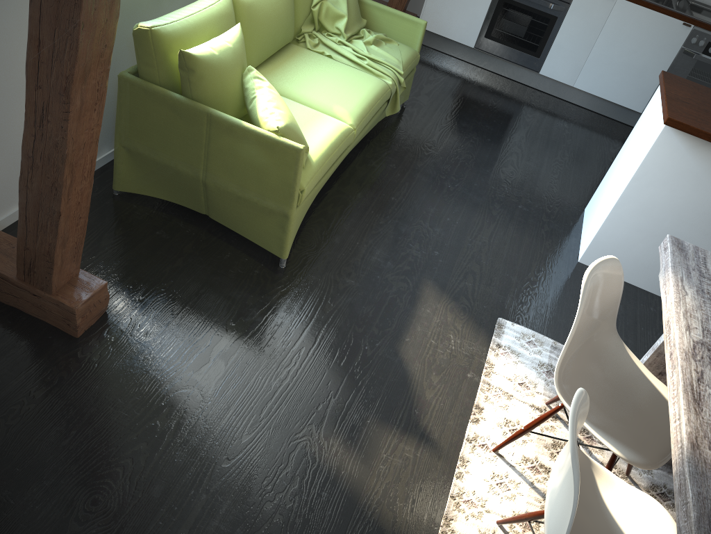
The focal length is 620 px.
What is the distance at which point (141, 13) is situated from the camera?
9.27 feet

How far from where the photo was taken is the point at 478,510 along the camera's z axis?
6.92 feet

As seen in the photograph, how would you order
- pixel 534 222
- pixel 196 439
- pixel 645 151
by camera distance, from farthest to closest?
pixel 534 222 > pixel 645 151 > pixel 196 439

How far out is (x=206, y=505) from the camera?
189 cm

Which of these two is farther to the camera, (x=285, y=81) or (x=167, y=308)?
(x=285, y=81)

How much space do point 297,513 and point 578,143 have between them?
12.1ft

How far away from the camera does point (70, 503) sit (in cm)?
180

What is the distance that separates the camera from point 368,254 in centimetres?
302

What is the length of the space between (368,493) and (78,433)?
959 millimetres

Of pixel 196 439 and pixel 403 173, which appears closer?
pixel 196 439

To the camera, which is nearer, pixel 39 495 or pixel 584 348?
pixel 39 495

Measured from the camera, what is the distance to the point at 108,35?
1620 mm

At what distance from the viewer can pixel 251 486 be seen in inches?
77.8

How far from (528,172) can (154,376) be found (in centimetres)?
284

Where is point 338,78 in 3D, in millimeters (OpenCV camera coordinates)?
(-93, -1030, 3365)

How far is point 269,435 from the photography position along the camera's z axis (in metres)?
2.13

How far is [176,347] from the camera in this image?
2.31 metres

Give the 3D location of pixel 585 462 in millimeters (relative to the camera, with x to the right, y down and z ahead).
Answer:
(674, 572, 1803)

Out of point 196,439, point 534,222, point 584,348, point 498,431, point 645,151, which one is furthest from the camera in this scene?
point 534,222

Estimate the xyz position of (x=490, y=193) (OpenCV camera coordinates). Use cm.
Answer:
(82, -45, 375)

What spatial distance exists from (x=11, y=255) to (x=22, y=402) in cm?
57

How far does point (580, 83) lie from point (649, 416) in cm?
372

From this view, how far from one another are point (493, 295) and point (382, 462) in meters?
1.17
